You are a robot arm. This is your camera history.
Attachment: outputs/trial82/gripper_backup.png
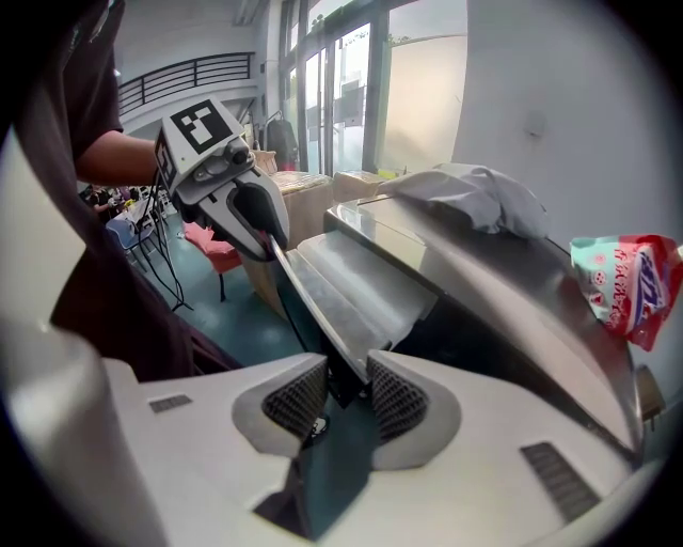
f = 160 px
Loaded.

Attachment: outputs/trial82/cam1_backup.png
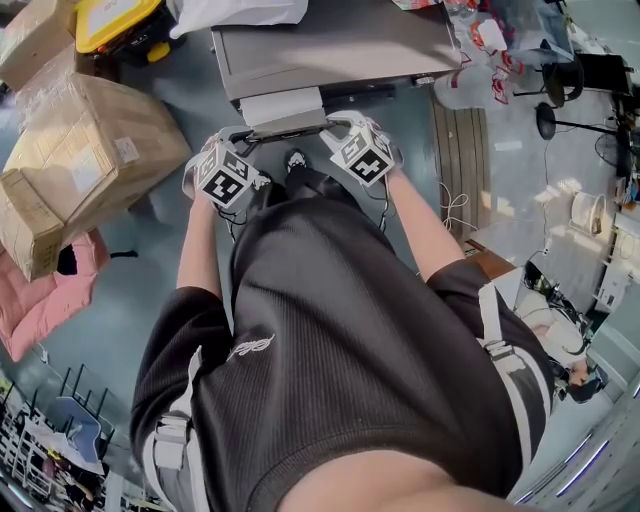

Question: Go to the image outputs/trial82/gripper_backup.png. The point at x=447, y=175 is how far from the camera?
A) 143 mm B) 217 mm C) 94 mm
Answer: B)

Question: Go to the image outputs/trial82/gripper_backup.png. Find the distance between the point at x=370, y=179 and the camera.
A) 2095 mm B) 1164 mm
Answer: B)

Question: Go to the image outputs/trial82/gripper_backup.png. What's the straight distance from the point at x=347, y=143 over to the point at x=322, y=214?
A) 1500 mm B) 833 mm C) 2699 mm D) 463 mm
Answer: A)

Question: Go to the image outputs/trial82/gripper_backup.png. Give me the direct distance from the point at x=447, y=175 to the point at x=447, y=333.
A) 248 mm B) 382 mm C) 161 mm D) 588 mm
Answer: A)

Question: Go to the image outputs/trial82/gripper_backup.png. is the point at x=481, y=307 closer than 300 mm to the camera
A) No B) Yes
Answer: B)

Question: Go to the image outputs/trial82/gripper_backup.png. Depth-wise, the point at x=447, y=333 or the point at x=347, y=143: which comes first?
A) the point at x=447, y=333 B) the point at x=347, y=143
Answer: A)

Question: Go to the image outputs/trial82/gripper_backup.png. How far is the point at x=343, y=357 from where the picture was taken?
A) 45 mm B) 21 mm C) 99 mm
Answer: C)

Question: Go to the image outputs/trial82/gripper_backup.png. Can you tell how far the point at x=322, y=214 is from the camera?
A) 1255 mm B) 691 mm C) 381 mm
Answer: B)

